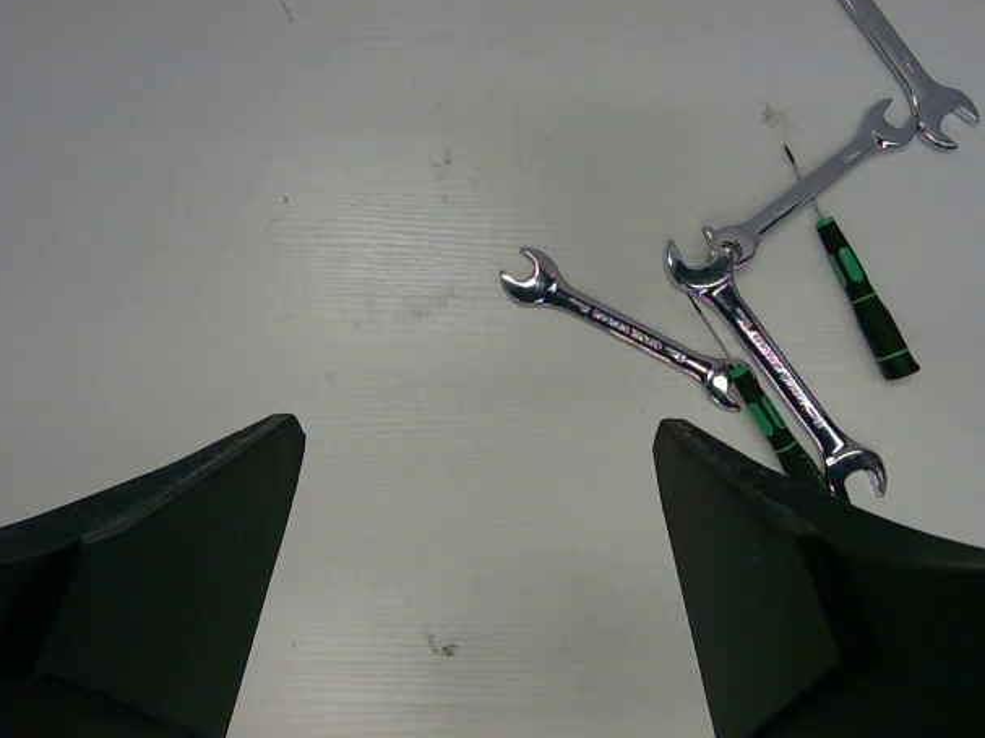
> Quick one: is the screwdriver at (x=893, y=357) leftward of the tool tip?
No.
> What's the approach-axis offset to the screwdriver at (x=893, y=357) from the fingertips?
Approximately 14 centimeters.
